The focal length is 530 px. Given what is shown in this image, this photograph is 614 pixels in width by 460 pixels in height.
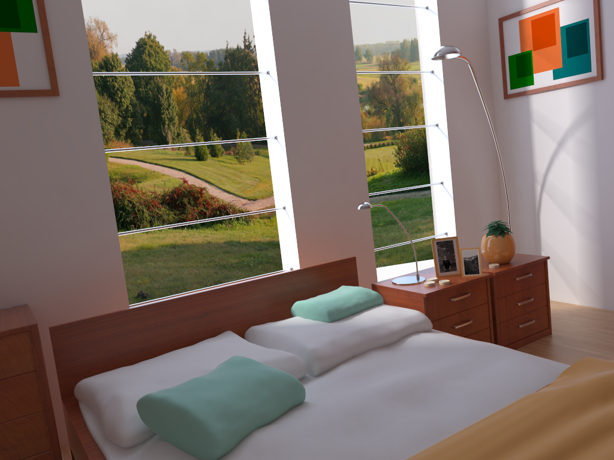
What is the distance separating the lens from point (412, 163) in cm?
529

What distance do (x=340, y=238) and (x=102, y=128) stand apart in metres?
2.39

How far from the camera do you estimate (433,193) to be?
3.56m

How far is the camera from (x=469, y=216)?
3.50 meters

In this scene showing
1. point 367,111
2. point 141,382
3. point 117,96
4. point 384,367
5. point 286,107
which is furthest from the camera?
point 367,111

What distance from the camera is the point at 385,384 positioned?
5.56 ft

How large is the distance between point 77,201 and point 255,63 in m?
2.97

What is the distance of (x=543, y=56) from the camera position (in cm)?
323

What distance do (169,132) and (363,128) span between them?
1.84m

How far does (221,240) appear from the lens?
4.79 metres

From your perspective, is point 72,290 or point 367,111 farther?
point 367,111

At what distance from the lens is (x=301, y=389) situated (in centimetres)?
166

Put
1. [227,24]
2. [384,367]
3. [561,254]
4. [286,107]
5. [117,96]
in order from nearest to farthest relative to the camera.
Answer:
1. [384,367]
2. [286,107]
3. [561,254]
4. [117,96]
5. [227,24]

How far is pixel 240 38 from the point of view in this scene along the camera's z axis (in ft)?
15.6

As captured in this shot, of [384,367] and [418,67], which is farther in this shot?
[418,67]

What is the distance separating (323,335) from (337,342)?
0.08 metres

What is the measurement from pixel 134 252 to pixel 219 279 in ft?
2.60

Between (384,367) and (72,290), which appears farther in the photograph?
(72,290)

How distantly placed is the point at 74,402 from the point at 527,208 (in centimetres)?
288

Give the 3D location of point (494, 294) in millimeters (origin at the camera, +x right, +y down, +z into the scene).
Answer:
(918, 318, 2597)

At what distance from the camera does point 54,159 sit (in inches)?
85.6

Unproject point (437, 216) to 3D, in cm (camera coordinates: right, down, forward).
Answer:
(87, -9, 356)

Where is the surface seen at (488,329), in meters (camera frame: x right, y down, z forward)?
(0.88, 0.48, 2.59)
